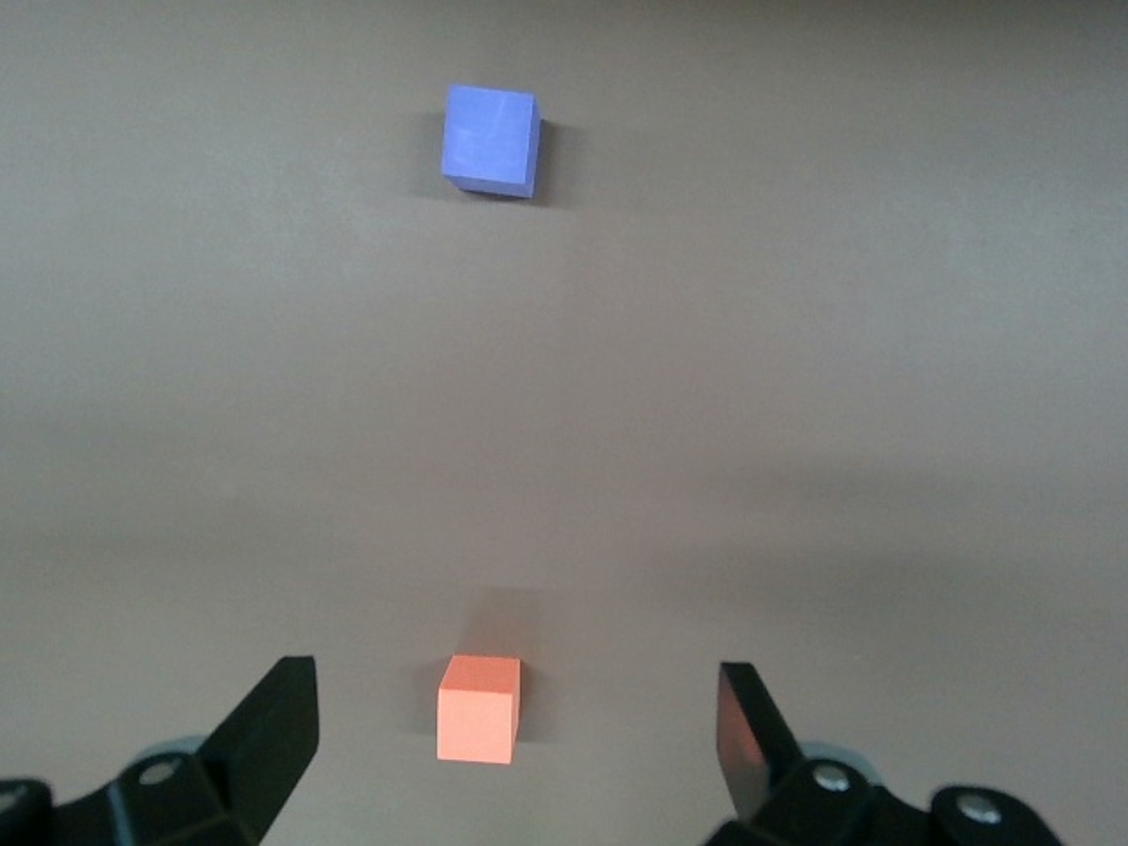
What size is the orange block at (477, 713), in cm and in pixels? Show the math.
Physical size: about 8.3 cm
Edge pixels: (475, 762), (481, 657)
Size in the image = sqrt((481 - 475)^2 + (762 - 657)^2) = 105 px
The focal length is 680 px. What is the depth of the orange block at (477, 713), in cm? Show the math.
Distance = focal length * physical size / size in the image = 680 * 8.3 / 105 = 53.8 cm
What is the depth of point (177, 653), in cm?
60.9
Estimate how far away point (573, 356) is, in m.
0.55
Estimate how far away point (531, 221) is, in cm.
53.2
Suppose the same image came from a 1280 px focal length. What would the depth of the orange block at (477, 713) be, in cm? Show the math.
Distance = focal length * physical size / size in the image = 1280 * 8.3 / 105 = 101.2 cm
